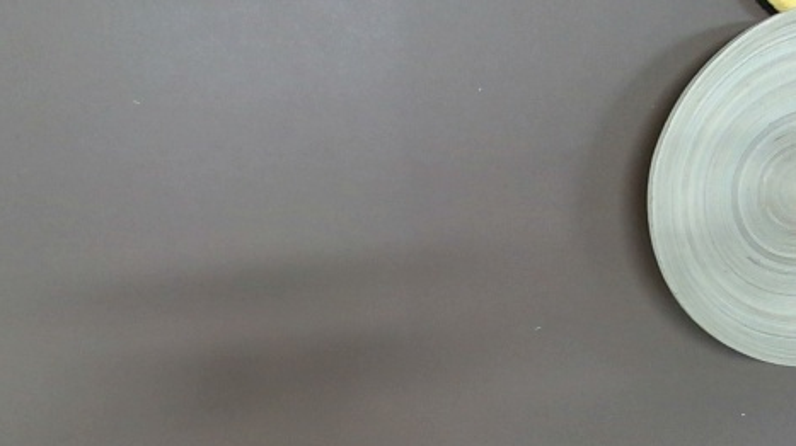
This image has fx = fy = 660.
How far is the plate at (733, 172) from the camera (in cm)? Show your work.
True span ≈ 26.3 cm
Edge pixels: (744, 33), (744, 353)
Apparent span = 353 − 33 = 320 px
Distance = focal length × true span / apparent span = 660 × 26.3 / 320 = 54.2 cm
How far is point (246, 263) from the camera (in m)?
0.559
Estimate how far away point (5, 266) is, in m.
0.557
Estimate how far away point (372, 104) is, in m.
0.542
